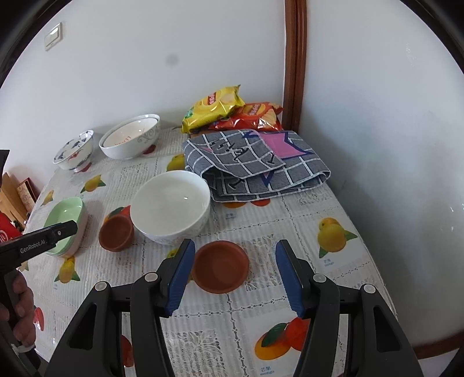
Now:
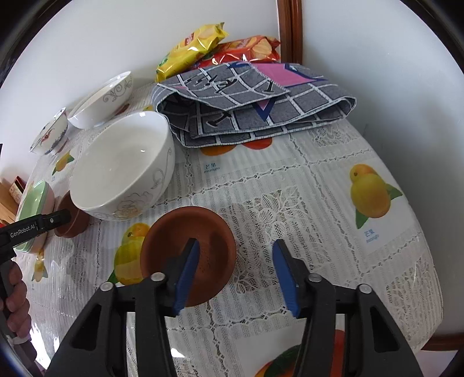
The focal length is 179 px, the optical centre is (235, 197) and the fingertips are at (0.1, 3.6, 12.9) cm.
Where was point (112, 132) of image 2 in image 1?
[161, 180]
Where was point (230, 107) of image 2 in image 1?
[245, 176]
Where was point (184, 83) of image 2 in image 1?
[209, 144]
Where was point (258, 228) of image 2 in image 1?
[259, 255]
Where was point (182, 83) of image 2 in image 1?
[207, 145]
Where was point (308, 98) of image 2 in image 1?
[297, 170]
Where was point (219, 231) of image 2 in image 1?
[239, 255]
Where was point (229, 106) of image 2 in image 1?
[244, 175]
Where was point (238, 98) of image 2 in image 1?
[250, 168]
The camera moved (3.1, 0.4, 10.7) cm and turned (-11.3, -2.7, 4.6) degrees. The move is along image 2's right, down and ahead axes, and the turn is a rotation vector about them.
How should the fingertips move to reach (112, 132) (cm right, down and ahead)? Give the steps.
Match in image 1: (161, 180)
Lens distortion: too large to triangulate
Estimated depth ≈ 16.4 cm
Right of the camera ≈ -14.5 cm
Down from the camera ≈ -7.8 cm
From the fingertips = (right, down, depth) − fingertips = (-14.5, -7.8, 16.4) − (0.1, 3.6, 12.9) = (-14.6, -11.4, 3.5) cm
Between the fingers? no
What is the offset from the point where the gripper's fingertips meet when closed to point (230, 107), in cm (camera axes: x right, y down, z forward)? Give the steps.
Match in image 1: (245, 176)
Lens distortion: too large to triangulate
Estimated depth ≈ 18.0 cm
Right of the camera ≈ -0.5 cm
Down from the camera ≈ -10.0 cm
From the fingertips = (right, down, depth) − fingertips = (-0.5, -10.0, 18.0) − (0.1, 3.6, 12.9) = (-0.6, -13.6, 5.1) cm
Between the fingers? no
